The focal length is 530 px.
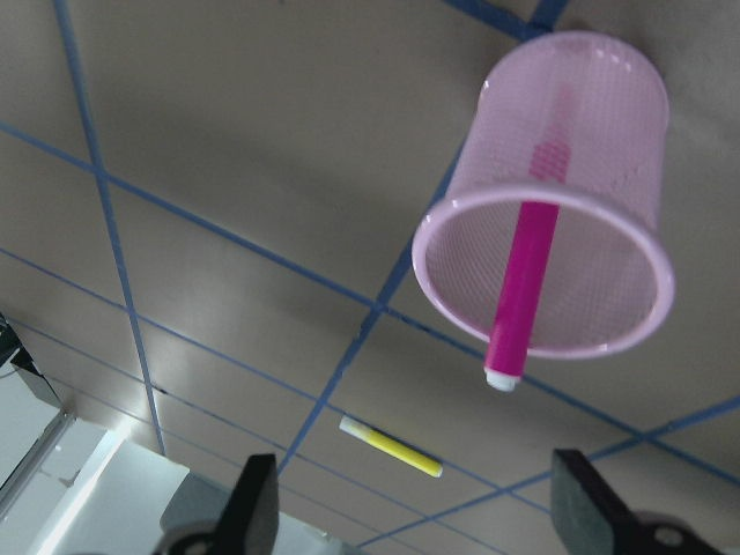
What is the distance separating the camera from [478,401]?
48.3 centimetres

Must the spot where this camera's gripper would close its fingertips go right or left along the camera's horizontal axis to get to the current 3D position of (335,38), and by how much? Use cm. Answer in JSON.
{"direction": "left", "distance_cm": 3.0}

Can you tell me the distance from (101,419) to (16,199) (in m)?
0.76

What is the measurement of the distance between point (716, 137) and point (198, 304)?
1.466ft

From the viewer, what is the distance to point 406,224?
33.5 centimetres

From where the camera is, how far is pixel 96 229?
1.572ft

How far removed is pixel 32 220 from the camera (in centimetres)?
50.8

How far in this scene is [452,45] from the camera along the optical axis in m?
0.24

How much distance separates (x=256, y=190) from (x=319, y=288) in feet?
0.33

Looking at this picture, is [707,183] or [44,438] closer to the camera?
[707,183]

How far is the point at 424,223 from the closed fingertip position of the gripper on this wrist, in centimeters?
8.3

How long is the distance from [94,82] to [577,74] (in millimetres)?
288

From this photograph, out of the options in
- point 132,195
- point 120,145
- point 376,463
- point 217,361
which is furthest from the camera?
point 376,463

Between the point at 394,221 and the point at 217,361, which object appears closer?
the point at 394,221

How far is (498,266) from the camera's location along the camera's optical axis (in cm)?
24.1

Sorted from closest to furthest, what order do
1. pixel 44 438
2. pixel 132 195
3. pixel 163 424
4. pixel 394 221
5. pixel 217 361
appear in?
pixel 394 221
pixel 132 195
pixel 217 361
pixel 163 424
pixel 44 438

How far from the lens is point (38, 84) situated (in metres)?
0.35

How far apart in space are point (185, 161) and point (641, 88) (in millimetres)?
279

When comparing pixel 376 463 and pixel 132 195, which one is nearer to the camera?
pixel 132 195

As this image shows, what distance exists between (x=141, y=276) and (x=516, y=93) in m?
0.43

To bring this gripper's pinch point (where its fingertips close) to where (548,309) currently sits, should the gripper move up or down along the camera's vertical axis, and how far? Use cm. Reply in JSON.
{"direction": "up", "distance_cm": 4.5}

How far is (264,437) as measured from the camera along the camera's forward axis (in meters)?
0.81

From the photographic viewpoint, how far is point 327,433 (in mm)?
686

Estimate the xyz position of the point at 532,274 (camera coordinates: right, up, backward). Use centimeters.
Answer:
(5.9, 0.0, -20.4)

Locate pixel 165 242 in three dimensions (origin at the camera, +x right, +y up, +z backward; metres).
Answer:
(-0.179, 0.027, -0.454)

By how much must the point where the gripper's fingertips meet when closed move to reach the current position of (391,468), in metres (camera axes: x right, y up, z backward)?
(0.008, -0.199, -0.550)

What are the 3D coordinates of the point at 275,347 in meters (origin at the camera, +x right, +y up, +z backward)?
(-0.102, -0.075, -0.541)
